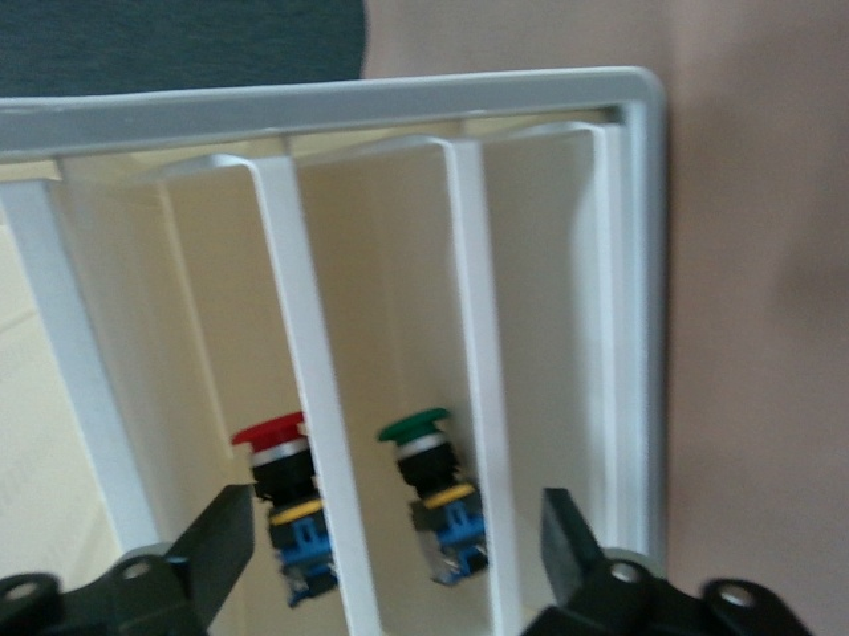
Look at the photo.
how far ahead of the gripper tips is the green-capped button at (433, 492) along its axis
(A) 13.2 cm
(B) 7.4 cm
B
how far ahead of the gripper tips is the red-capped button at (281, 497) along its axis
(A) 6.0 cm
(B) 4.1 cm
A
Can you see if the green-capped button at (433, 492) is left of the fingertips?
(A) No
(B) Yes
A
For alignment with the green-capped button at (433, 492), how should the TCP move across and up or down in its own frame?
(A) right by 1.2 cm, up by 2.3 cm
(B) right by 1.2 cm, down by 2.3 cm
B
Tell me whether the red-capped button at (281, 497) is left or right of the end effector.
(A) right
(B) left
B
